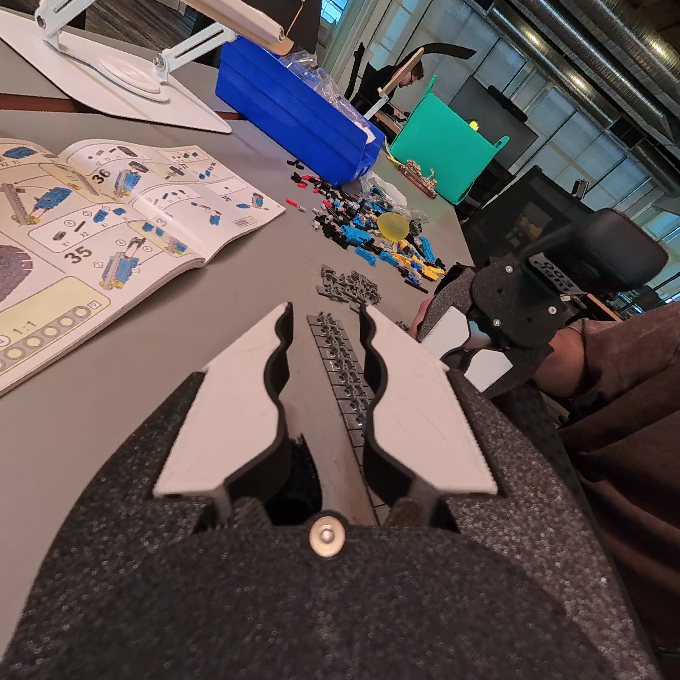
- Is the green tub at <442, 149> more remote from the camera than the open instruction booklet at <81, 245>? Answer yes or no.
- yes
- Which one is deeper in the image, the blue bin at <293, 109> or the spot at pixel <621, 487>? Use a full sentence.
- Between the blue bin at <293, 109> and the spot at pixel <621, 487>, the one that lies farther from the camera is the blue bin at <293, 109>.
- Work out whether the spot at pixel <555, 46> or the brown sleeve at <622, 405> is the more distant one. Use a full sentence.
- Of the spot at pixel <555, 46> and the brown sleeve at <622, 405>, the camera is farther from the spot at pixel <555, 46>.
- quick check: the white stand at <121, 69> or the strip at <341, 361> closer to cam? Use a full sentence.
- The white stand at <121, 69> and the strip at <341, 361> differ in depth, and the closer of them is the strip.
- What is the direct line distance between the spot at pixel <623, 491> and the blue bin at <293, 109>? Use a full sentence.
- Measured point to point, the spot at pixel <623, 491> and the blue bin at <293, 109> are 68.3 cm apart.
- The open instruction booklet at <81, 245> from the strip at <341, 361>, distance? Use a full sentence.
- From the open instruction booklet at <81, 245> to the strip at <341, 361> it is 18.5 cm.
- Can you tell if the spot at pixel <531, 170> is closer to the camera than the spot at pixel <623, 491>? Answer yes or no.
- no
